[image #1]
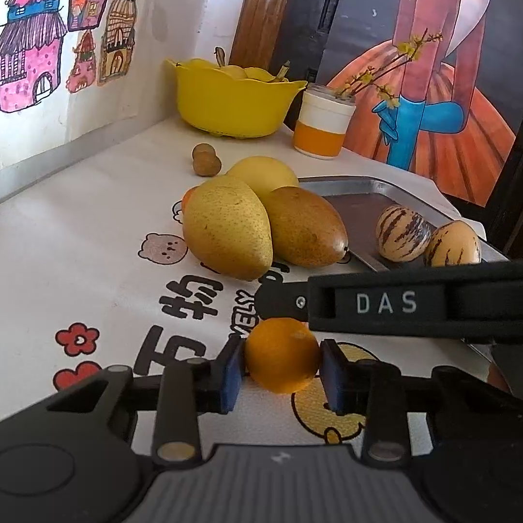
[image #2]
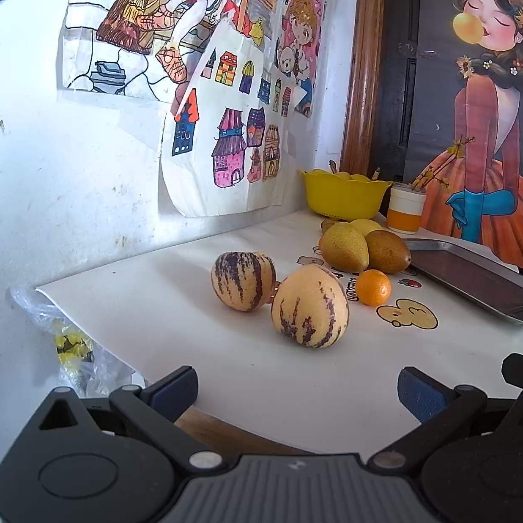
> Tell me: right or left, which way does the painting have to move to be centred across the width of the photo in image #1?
right
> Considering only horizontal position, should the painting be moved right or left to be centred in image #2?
left
